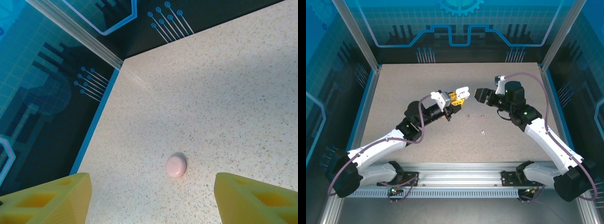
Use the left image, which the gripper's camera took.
- From the tips of the fingers, how far forward along the approach axis is the small round pink case @ (176, 166)?
- About 235 mm.
- Left or right: which way must the jaws travel to line up with the small round pink case @ (176, 166)?
- Right.
